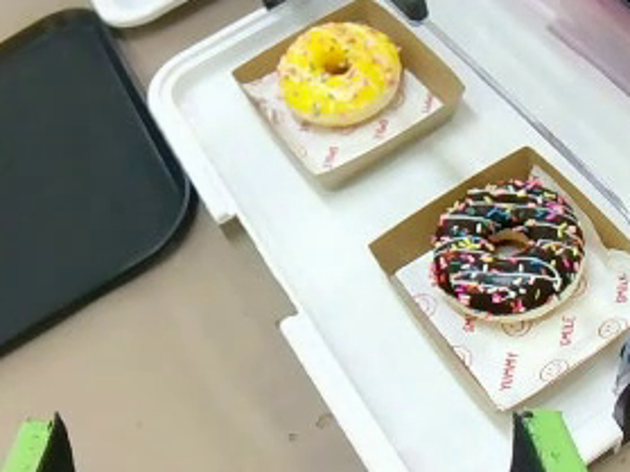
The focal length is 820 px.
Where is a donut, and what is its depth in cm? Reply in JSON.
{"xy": [511, 238], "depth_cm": 48.4}
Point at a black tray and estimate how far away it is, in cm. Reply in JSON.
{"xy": [35, 186], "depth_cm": 66.3}
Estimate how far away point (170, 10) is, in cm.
76.1
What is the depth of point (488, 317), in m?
0.473
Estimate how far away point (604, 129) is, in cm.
38.7
